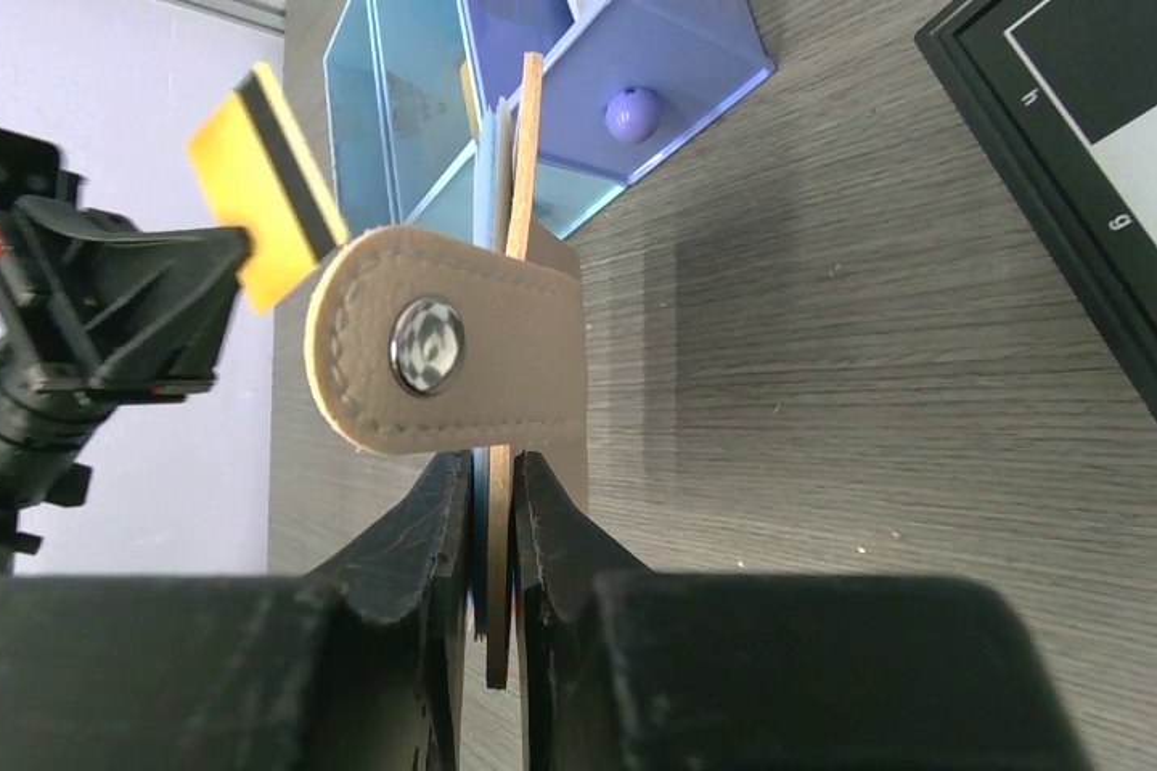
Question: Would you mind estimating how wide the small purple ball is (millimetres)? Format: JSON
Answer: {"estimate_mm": 20}

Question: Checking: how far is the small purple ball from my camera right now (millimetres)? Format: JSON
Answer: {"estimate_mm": 237}

